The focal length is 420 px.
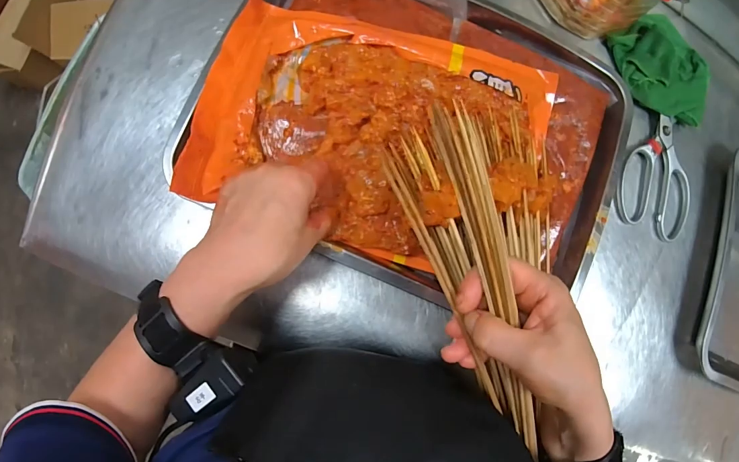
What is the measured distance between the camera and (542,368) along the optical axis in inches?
8.34

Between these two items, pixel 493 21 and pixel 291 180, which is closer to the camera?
pixel 291 180

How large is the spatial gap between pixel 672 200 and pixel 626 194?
3.39 inches

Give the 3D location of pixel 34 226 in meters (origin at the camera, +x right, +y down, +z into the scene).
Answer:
(-0.398, -0.022, 0.378)

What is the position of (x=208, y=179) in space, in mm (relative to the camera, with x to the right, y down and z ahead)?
(-136, -47, 334)

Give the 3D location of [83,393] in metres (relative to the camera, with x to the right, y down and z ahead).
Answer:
(-0.216, 0.115, 0.239)

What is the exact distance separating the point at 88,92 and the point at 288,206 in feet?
1.10

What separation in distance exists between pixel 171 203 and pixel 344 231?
0.18 m

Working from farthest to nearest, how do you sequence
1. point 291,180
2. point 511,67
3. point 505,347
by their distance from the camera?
point 511,67 > point 291,180 > point 505,347

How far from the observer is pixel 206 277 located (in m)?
0.25

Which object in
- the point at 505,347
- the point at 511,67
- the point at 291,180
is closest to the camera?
the point at 505,347

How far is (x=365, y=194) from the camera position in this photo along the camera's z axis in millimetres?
333

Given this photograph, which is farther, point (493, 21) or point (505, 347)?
point (493, 21)

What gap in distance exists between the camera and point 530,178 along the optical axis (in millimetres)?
296

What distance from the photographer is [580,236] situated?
1.154 feet

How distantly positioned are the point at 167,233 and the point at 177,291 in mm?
153

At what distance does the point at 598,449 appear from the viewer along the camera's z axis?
22.2 cm

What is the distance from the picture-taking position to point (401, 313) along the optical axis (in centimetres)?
36.9

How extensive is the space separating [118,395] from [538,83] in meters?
0.44

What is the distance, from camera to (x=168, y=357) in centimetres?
24.1

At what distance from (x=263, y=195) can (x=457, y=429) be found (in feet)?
0.63

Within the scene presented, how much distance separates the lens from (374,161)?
33.8 cm
